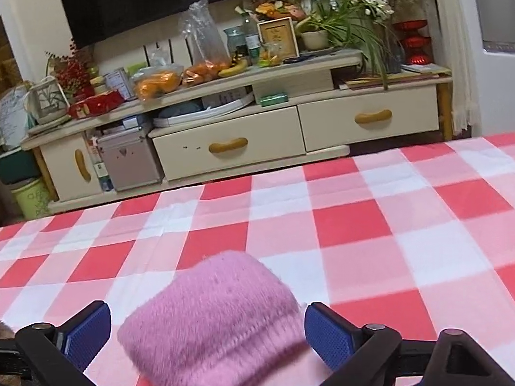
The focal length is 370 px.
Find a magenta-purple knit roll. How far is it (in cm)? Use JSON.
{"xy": [214, 332], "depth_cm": 15.0}
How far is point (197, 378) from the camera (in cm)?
14.4
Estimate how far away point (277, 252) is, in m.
0.255
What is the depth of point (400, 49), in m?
1.123
